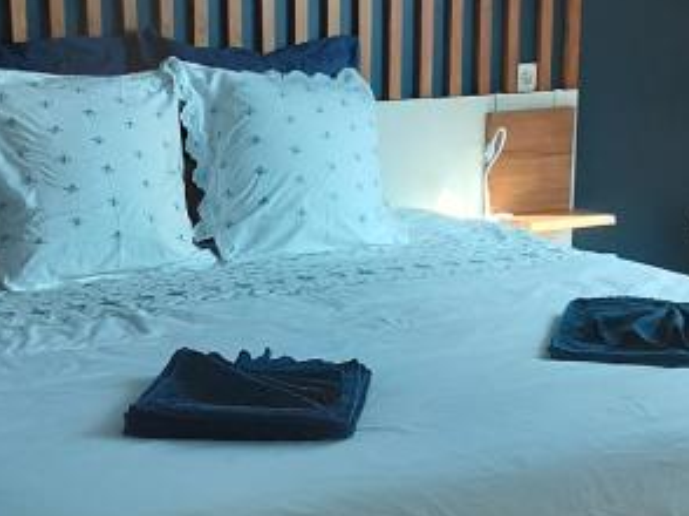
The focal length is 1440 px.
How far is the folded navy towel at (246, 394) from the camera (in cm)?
227.5
